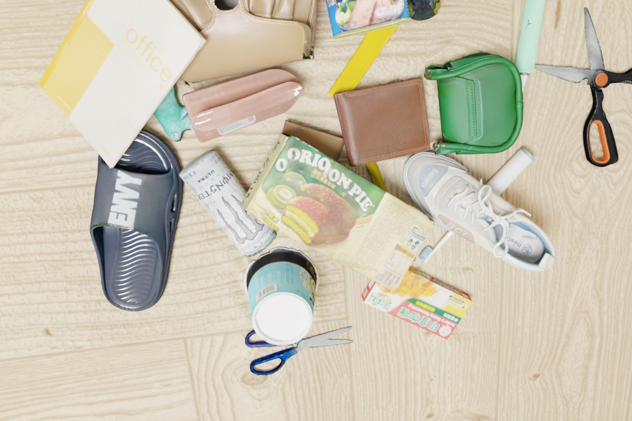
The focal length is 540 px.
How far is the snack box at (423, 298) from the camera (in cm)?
82.7
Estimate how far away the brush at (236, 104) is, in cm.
67.1
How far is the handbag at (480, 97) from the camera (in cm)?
71.9
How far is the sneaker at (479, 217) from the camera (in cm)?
73.3
